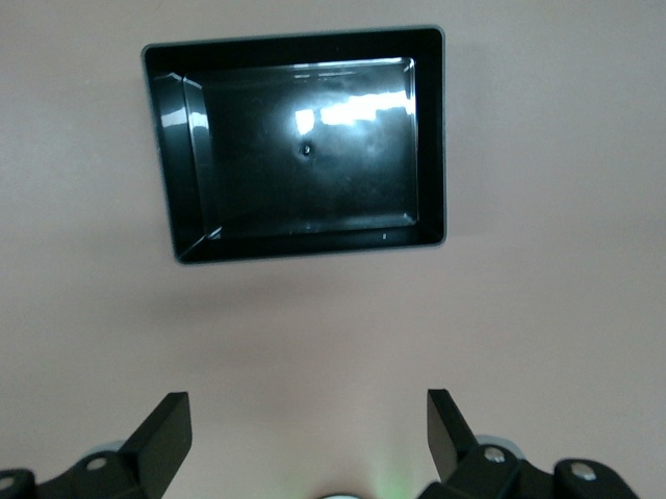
The black box at <441, 135>: still ahead of the fingertips after they advance 0.42 m in the direction they face? True or false?
=> False
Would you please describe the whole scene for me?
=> A dark, shiny rectangular tray sits on a plain pale surface, with bright light reflecting off it. Black gripper fingers reach in from the bottom corners, and a faint greenish glow shows near the bottom edge.
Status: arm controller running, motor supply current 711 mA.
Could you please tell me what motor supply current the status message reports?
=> The reported motor supply current is 711 mA.
I need to line up with the black box at <441, 135>. How far sideways (meters)?
=> 0.136 m to the right
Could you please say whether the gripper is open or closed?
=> It is open.
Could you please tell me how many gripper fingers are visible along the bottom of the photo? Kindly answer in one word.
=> Two
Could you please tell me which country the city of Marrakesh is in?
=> Marrakesh is in Morocco.
